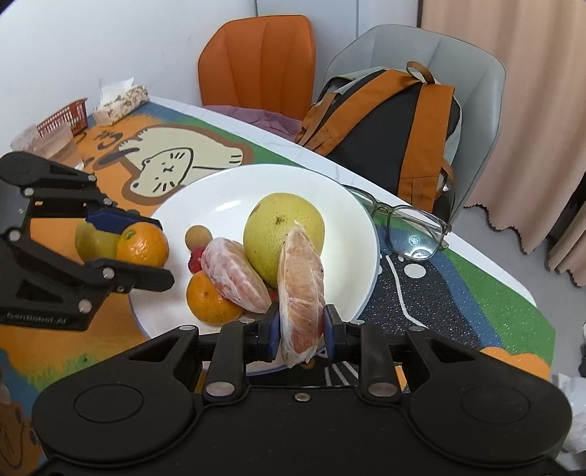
1. Distance of the yellow pear at (x=92, y=239) from the lens, in centimetres?
roughly 21.6 cm
2. What's farther from the viewpoint: the longan at (x=198, y=235) or the big yellow fruit at (x=280, y=220)?
the longan
3. How far from the camera would you say the spot at (x=456, y=244) is, in centimetres?
roughly 24.9 cm
4. Which one is more in the foreground, the tissue pack at (x=122, y=99) or the peeled pink pomelo segment at (x=235, y=273)?
the peeled pink pomelo segment
5. At what distance from the camera does the backpack at (x=387, y=124) appear, in centimetres?
roughly 48.4 cm
6. Depth of the white plate at (x=220, y=190) from the viewer, in centimetres?
roughly 27.7 cm
